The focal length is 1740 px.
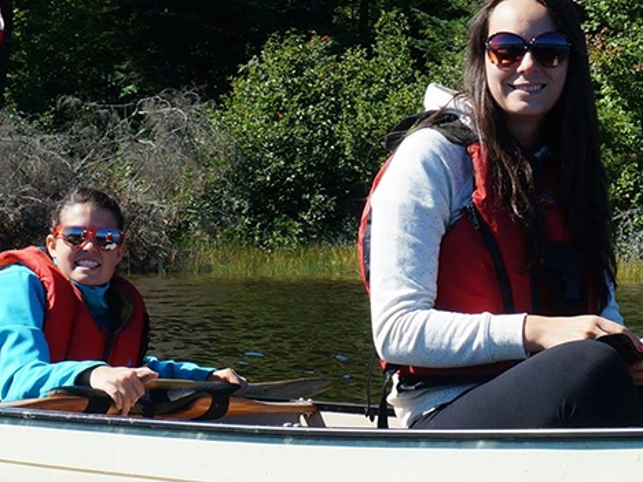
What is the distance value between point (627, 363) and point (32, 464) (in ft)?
6.03

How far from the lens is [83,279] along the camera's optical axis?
4776 millimetres

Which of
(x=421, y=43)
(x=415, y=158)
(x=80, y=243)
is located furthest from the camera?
(x=421, y=43)

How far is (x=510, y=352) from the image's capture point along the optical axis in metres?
3.50

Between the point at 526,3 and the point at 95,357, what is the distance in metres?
1.90

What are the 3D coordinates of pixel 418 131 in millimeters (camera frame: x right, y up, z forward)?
(201, 228, 3617)

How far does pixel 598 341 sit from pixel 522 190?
358mm

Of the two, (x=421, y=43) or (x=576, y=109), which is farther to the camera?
(x=421, y=43)

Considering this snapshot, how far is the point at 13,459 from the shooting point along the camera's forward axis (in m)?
4.82

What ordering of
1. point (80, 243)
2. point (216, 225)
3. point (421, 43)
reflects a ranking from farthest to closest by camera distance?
point (421, 43)
point (216, 225)
point (80, 243)

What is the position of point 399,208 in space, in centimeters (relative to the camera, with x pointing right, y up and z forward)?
(16, 7, 349)

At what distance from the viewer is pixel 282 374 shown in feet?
29.6

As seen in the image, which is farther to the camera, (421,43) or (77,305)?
(421,43)

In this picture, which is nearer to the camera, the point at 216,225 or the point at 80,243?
the point at 80,243

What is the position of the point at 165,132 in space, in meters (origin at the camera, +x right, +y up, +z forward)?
(-2.18, 1.52, 24.39)

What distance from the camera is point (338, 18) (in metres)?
36.3

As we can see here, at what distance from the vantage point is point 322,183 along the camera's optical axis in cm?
2536

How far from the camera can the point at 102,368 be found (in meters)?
4.58

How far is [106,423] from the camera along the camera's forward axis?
14.7ft

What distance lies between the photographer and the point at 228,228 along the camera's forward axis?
2445cm

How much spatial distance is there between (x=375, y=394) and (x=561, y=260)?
4.57 meters

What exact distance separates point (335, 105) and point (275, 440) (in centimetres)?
2212

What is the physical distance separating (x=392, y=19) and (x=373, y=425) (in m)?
23.7
